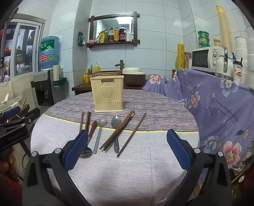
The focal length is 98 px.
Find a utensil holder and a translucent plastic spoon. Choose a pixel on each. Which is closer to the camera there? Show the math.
Utensil holder: at (107, 93), depth: about 40.9 cm
Translucent plastic spoon: at (99, 133), depth: about 29.8 cm
Comparison: 29.8 < 40.9
Answer: translucent plastic spoon
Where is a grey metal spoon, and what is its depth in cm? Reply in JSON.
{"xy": [115, 125], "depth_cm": 33.0}
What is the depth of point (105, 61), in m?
1.328
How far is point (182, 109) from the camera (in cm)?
44.7
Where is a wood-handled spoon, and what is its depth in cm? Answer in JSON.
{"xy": [91, 131], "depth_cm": 29.5}
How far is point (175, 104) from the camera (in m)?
0.513
